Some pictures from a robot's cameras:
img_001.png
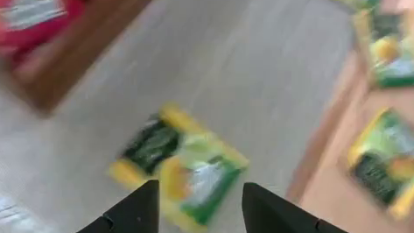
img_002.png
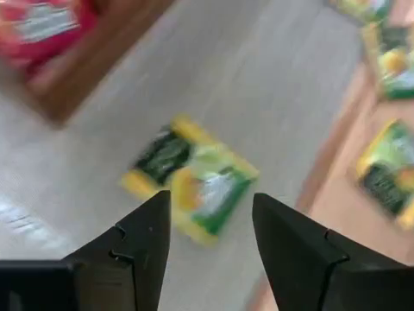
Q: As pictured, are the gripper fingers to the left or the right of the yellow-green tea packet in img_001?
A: Left
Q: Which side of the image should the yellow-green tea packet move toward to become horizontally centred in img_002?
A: Left
